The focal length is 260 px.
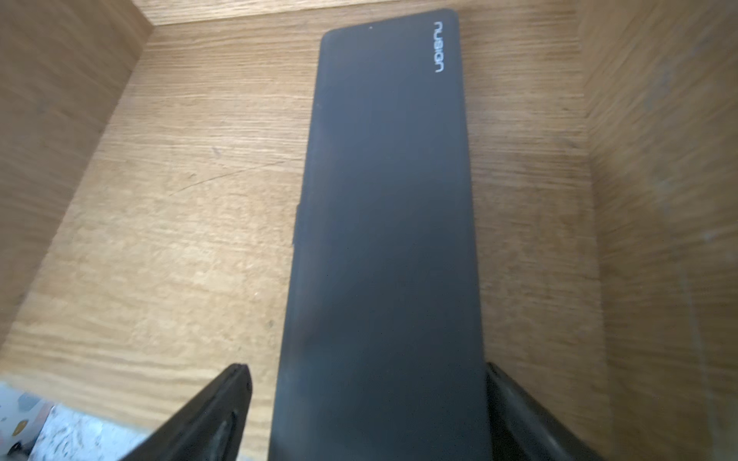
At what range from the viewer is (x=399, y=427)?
0.08 metres

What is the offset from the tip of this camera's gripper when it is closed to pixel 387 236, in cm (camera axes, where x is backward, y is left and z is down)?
(-0.3, -0.8, -4.8)

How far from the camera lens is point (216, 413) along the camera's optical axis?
73 mm

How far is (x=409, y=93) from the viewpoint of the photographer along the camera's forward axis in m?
0.12

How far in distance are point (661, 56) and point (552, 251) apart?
6.7cm

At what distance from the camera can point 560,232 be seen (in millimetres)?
108

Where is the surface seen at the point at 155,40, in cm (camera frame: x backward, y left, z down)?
(-20.7, 16.7, -14.2)

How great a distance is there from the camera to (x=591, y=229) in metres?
0.11

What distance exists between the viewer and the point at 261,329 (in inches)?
4.81

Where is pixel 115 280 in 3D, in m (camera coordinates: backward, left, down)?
(-0.147, 0.141, 0.027)

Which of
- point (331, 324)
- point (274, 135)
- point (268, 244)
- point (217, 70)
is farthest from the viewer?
point (217, 70)

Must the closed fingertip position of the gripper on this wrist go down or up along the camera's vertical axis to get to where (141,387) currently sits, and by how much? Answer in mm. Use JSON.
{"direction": "down", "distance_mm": 21}

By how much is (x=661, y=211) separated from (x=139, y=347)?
220 millimetres

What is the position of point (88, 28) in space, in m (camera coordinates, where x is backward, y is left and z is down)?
(-0.174, 0.185, -0.126)

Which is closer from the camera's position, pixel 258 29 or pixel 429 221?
pixel 429 221

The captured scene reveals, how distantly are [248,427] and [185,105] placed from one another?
187 mm

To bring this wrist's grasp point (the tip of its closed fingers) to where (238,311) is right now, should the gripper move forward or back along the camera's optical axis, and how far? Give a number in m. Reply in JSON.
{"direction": "forward", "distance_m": 0.032}

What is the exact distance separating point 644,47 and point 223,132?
199mm

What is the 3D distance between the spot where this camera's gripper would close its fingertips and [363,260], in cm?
4.0

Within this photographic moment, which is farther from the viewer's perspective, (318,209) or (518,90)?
(518,90)

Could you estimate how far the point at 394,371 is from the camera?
0.08 m

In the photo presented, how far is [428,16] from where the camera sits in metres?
0.13

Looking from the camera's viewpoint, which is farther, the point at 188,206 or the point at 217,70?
the point at 217,70

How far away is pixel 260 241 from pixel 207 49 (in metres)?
0.15

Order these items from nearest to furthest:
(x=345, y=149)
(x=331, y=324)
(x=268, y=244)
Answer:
(x=331, y=324) < (x=345, y=149) < (x=268, y=244)

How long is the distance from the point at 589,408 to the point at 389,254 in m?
0.09

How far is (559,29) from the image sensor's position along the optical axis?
135 millimetres
